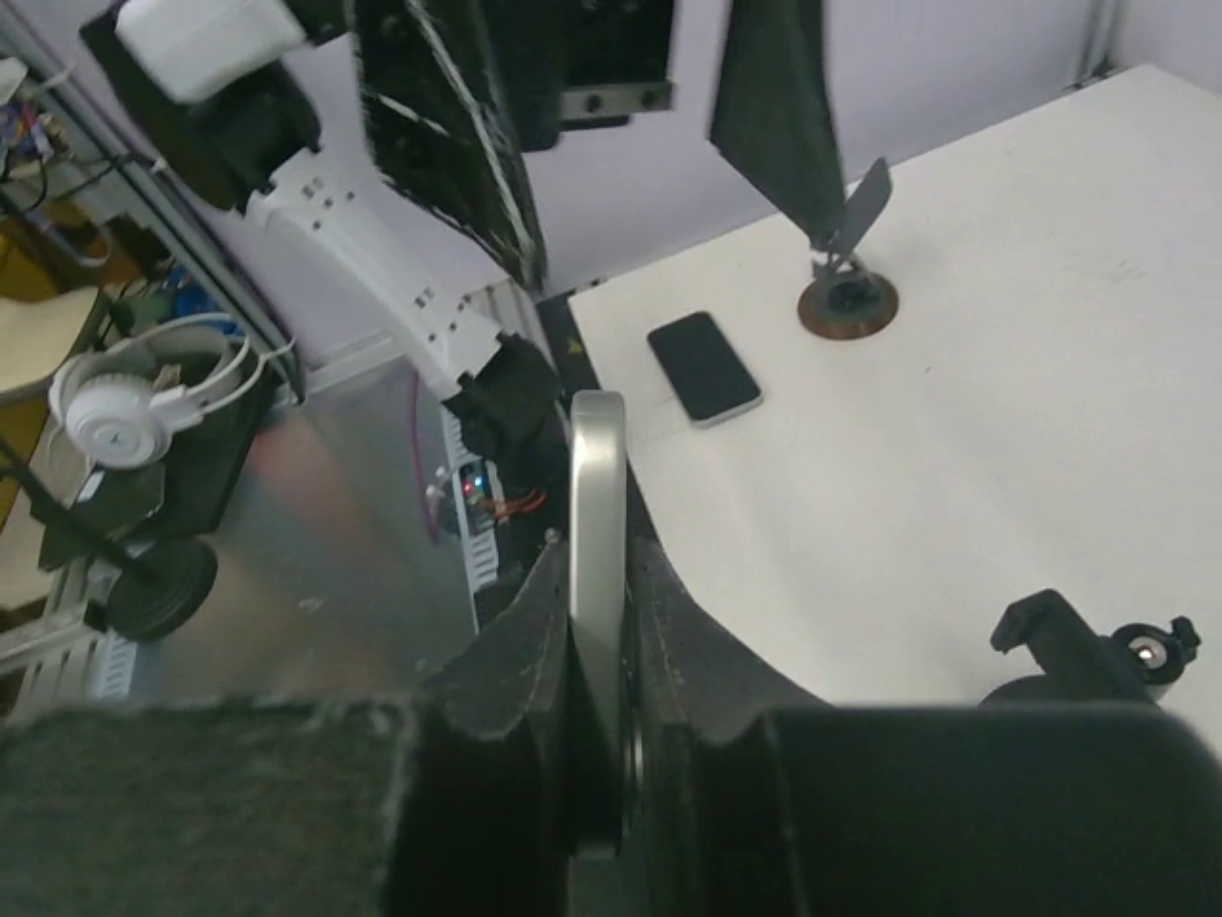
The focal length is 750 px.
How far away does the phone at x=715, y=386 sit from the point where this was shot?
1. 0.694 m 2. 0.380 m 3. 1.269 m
1. 0.694 m

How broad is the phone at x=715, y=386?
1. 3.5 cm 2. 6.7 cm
2. 6.7 cm

